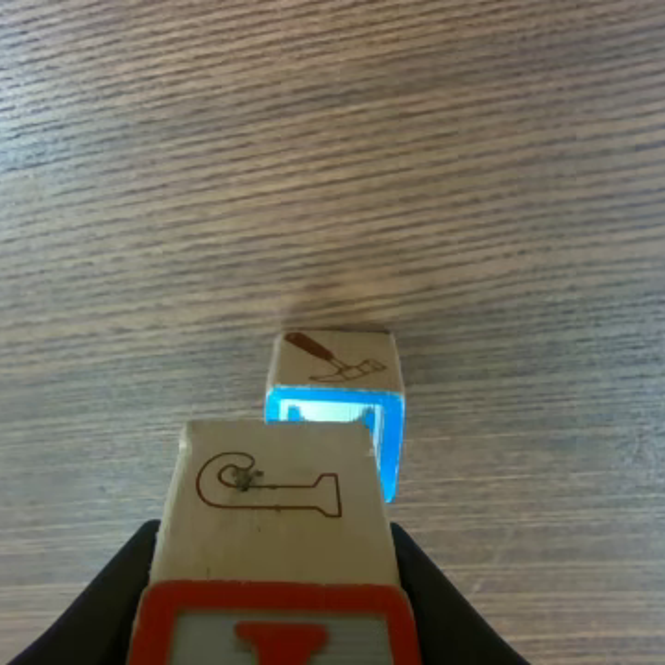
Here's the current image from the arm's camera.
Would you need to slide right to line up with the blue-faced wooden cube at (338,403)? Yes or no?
yes
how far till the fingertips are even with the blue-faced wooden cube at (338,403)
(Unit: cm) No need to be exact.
approximately 4 cm
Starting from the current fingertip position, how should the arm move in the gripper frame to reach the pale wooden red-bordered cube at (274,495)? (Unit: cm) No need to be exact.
right: 0 cm; up: 2 cm; back: 1 cm
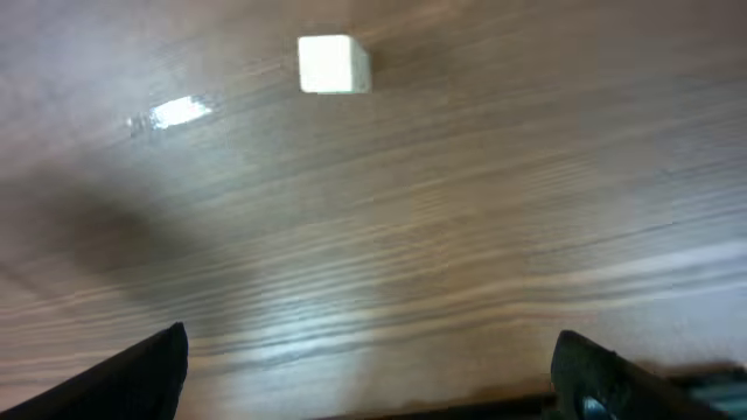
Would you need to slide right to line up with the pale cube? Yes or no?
no
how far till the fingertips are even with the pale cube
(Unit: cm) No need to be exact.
approximately 16 cm
